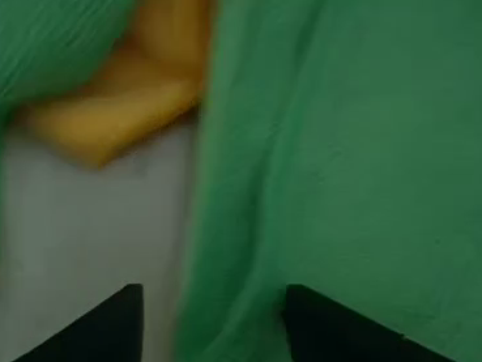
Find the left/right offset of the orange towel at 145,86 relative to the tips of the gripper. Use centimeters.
2.2 cm left

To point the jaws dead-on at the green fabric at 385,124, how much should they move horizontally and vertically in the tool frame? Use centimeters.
4.4 cm right / 4.4 cm up

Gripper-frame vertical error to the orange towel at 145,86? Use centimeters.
5.4 cm up

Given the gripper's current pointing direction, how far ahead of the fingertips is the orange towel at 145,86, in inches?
1.3 in

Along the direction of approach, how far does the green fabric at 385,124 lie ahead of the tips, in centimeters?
2.0 cm

